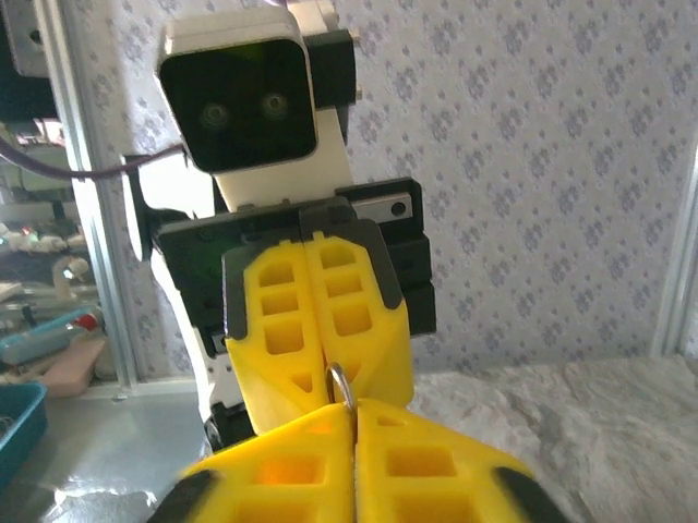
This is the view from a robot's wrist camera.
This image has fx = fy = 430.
In this image, the depth of the surface at column 424, row 69 is roughly 0.663 m.
The distance separating the surface at column 635, row 294 and the surface at column 474, row 116 is roughly 0.472 m.
The depth gap between the surface at column 23, row 490 and the farther surface at column 635, row 294 is 0.290 m.
The depth at the surface at column 474, row 116 is 0.689 m.
The depth of the surface at column 516, row 97 is 0.687 m.
From the viewpoint of this photo, the surface at column 665, row 56 is 0.686 m away.
The depth of the surface at column 241, row 161 is 0.146 m.
